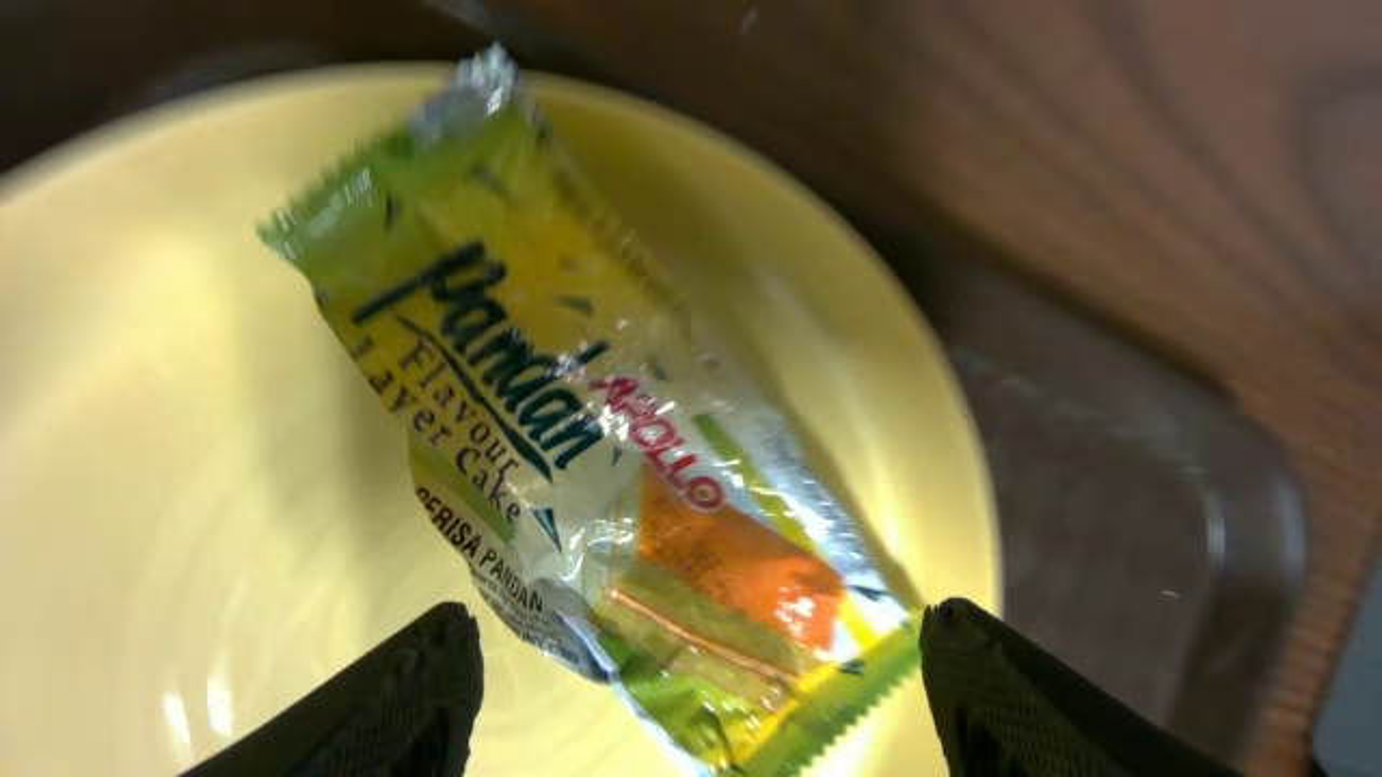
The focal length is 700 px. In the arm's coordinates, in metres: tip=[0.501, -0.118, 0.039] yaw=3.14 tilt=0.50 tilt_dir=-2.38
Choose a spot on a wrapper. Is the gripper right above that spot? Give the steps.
Wrapper: pixel (644, 527)
Where the gripper would land: (632, 569)
Offset right in the picture ≈ 0.002 m
Offset up in the picture ≈ 0.007 m
Picture right, in the arm's axes = (cos(yaw), sin(yaw)) = (cos(3.14), sin(3.14)) = (-1.000, 0.002)
Picture up, in the arm's axes = (-sin(yaw), cos(yaw)) = (-0.002, -1.000)
Move = offset right × picture right + offset up × picture up = 0.002 × (-1.000, 0.002) + 0.007 × (-0.002, -1.000) = (-0.002, -0.007) m
New position = tip + move = (0.501, -0.118) + (-0.002, -0.007) = (0.499, -0.125) m
Length of the move = √((-0.002)² + (-0.007)²) = 0.007 m
Lined up (within 0.02 m)? 0.007 < 0.02, so yes
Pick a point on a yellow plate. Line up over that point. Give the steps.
Yellow plate: pixel (223, 551)
Where the gripper would land: (632, 569)
Offset right in the picture ≈ -0.063 m
Offset up in the picture ≈ 0.006 m
Picture right, in the arm's axes = (cos(yaw), sin(yaw)) = (cos(3.14), sin(3.14)) = (-1.000, 0.002)
Picture up, in the arm's axes = (-sin(yaw), cos(yaw)) = (-0.002, -1.000)
Move = offset right × picture right + offset up × picture up = -0.063 × (-1.000, 0.002) + 0.006 × (-0.002, -1.000) = (0.063, -0.006) m
New position = tip + move = (0.501, -0.118) + (0.063, -0.006) = (0.564, -0.124) m
Length of the move = √(0.063² + (-0.006)²) = 0.063 m
Lined up to begin with (within 0.02 m)? 0.063 ≥ 0.02, so no
